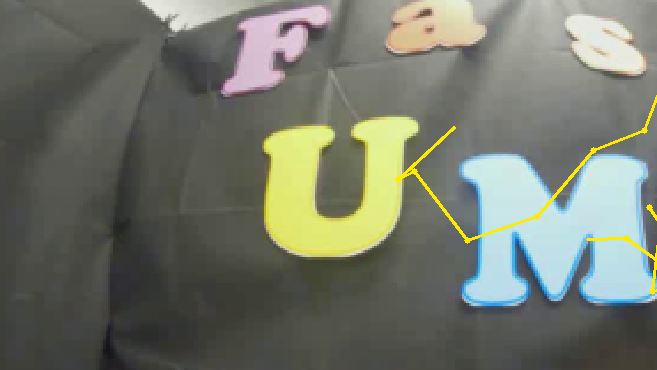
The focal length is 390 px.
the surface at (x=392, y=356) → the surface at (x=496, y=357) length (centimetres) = 8.3
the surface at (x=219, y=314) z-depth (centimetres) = 33.6
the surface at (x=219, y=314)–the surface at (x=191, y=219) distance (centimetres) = 12.0
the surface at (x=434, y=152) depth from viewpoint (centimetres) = 32.4
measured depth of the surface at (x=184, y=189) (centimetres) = 41.2
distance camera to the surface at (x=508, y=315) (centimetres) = 24.5
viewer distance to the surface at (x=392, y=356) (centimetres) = 26.7
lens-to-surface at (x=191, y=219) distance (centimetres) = 39.1
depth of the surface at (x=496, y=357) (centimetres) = 23.7
